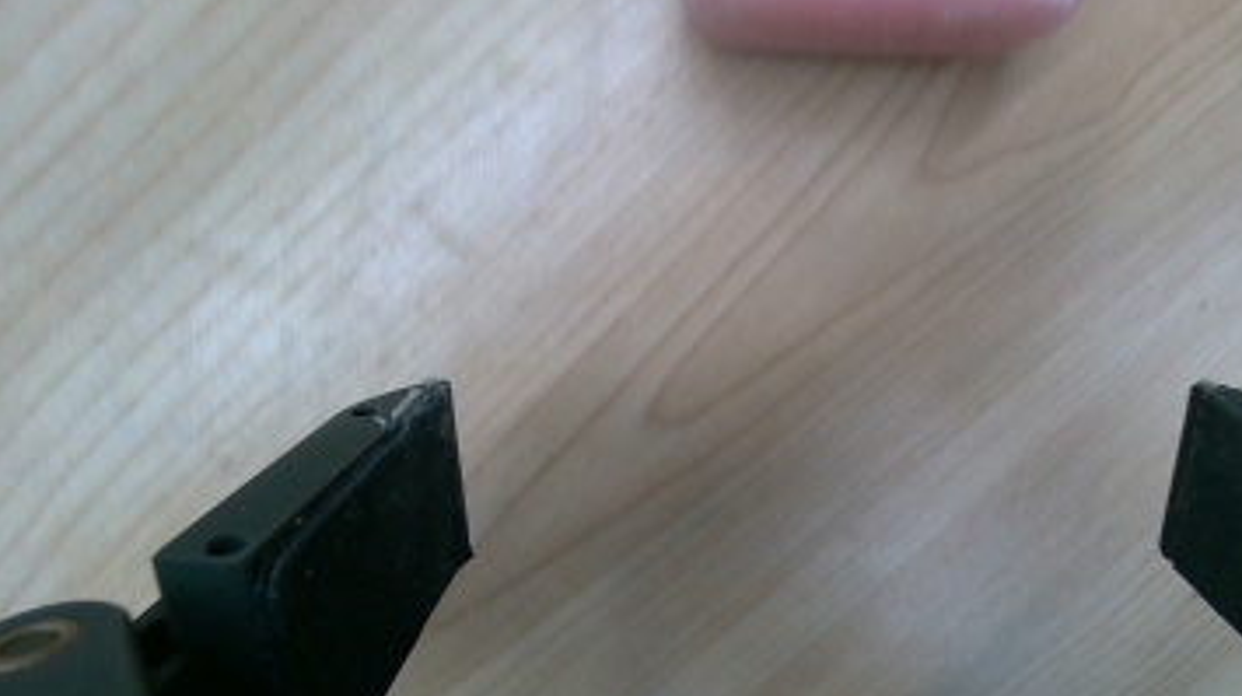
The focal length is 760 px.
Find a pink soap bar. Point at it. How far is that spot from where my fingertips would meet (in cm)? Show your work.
Where the fingertips would meet: at (799, 453), depth ≈ 11.4 cm
Pink soap bar: at (872, 19), depth ≈ 10.1 cm
Ahead = object depth - fingertip depth = 10.1 - 11.4 = -1.3 cm
Right of the fingertips ≈ 0.9 cm
Down from the fingertips ≈ -5.8 cm
Total distance = sqrt(ahead^2 + right^2 + down^2) = sqrt((-1.3)^2 + 0.9^2 + (-5.8)^2) = 6.0 cm
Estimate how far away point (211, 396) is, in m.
0.119
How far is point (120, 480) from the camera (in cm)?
12.0
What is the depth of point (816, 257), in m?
0.123
